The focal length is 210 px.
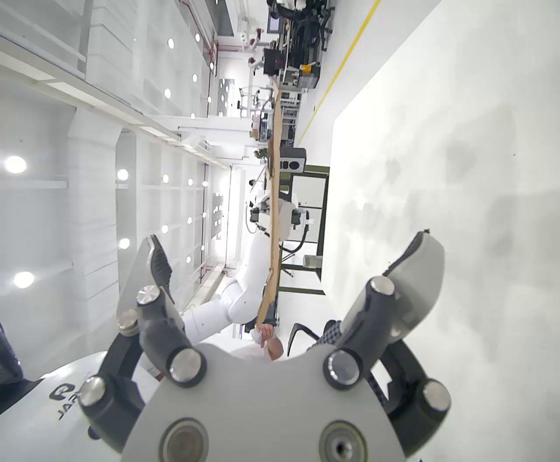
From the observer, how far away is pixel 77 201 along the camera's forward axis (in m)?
3.385

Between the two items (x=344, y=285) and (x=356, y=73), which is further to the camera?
(x=356, y=73)

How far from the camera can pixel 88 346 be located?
341.5 centimetres

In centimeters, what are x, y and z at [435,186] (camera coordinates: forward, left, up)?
(25.6, -20.7, 4.5)

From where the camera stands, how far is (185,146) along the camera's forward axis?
17.940 feet

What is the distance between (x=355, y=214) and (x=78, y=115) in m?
4.865

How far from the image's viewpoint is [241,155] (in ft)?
21.554

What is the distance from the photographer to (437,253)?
7.7cm

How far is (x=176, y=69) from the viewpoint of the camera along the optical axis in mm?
5234

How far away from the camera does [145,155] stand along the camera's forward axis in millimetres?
4708

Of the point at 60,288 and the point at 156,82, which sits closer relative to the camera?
the point at 60,288

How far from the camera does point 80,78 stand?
2917 mm

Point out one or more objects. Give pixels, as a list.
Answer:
- carton (274, 197)

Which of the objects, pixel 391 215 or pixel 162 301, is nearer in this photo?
pixel 162 301

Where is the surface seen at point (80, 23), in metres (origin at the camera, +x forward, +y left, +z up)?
(3.101, 3.342, 3.418)

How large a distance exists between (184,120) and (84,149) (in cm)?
222.5

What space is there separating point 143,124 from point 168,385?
17.220 feet

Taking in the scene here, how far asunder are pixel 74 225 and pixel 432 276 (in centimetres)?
481.0
